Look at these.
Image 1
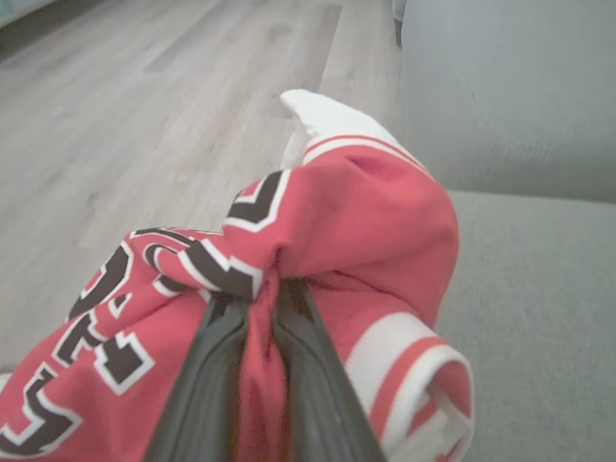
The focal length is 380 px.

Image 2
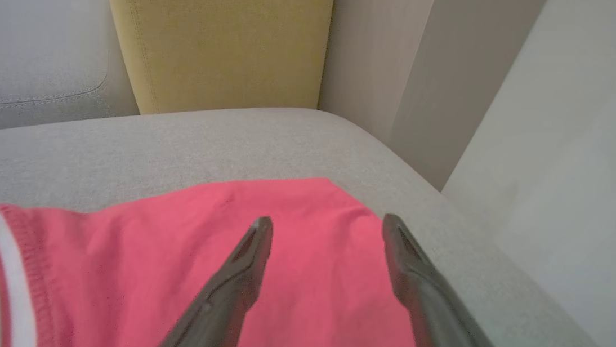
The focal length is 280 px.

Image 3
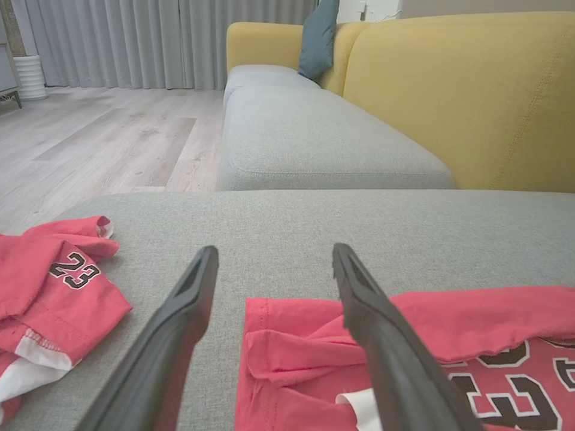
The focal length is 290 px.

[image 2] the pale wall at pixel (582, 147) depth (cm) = 38.6
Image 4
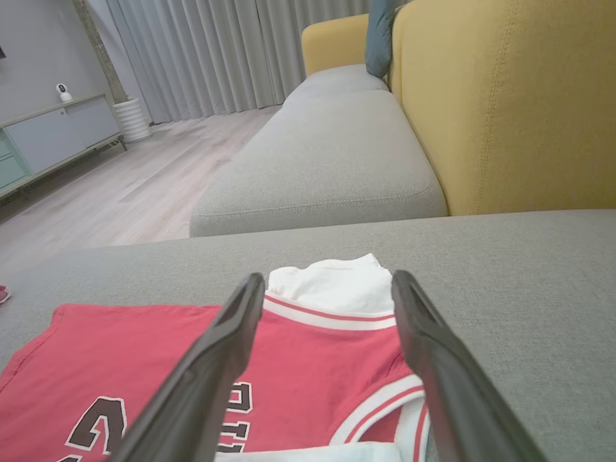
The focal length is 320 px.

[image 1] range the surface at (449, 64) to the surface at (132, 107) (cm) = 103.7
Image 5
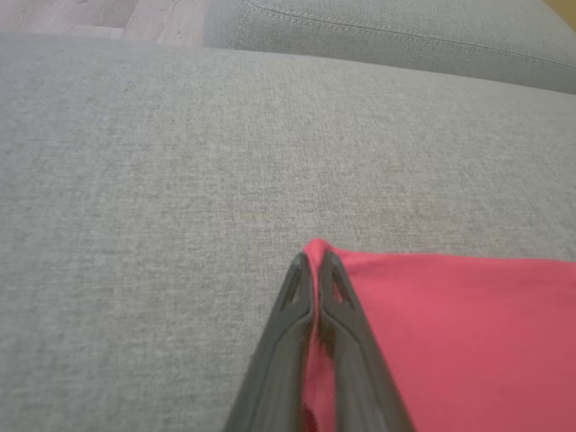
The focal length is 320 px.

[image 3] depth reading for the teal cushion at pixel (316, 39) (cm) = 176.6
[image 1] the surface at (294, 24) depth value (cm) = 182.1
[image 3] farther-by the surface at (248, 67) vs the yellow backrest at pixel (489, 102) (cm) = 155.4
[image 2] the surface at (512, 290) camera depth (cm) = 17.9
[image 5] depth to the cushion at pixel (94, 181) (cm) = 12.4
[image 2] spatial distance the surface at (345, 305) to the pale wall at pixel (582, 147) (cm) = 47.1
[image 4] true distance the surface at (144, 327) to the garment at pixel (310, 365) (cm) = 19.7
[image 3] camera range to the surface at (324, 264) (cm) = 30.3
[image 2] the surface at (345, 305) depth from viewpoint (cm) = 14.7
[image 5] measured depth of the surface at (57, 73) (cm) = 17.0
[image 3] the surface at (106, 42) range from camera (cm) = 309.6
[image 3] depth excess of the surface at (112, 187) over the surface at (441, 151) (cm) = 40.2
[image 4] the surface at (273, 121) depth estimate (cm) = 127.5
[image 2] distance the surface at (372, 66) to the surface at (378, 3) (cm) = 8.2
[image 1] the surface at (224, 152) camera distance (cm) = 106.1
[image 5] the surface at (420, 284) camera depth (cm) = 10.5
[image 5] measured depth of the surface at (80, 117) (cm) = 14.7
